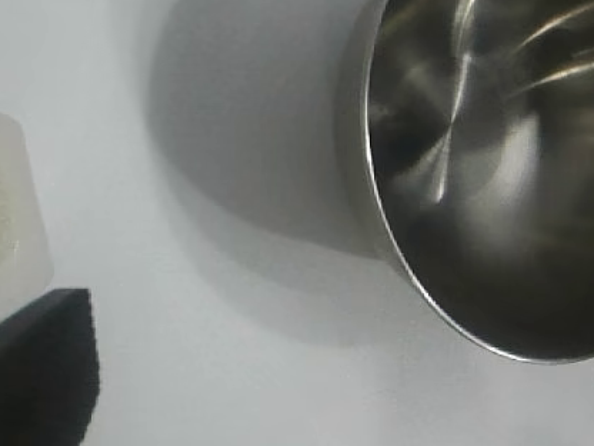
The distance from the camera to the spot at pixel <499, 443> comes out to 456 millimeters.
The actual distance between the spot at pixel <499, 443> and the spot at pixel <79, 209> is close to 288 millimeters.
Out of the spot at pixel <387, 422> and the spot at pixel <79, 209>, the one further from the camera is the spot at pixel <387, 422>.
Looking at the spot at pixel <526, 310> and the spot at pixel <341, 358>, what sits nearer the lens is the spot at pixel <526, 310>.
